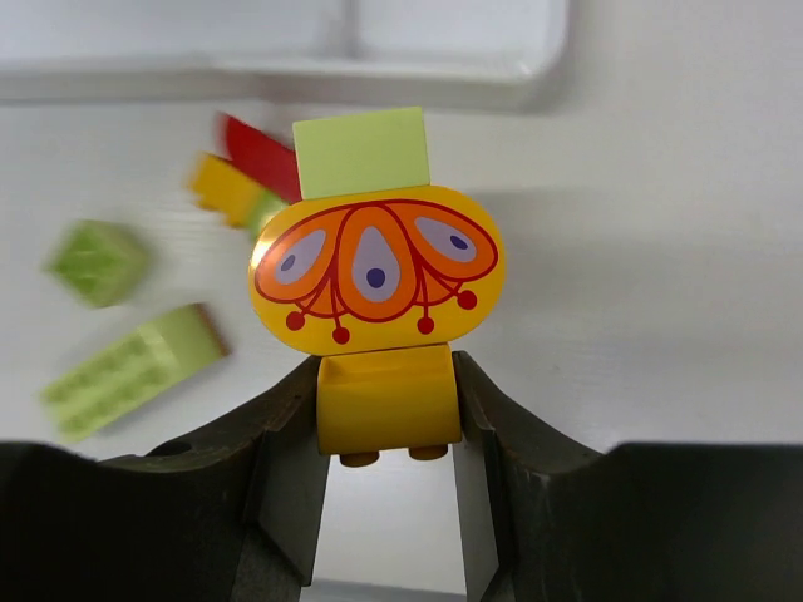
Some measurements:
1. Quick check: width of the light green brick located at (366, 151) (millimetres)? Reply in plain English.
For the light green brick located at (366, 151), the width is 18 mm.
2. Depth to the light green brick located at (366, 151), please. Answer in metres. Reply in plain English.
The estimated depth of the light green brick located at (366, 151) from the camera is 0.117 m.
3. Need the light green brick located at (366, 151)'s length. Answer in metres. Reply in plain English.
The overall length of the light green brick located at (366, 151) works out to 0.031 m.
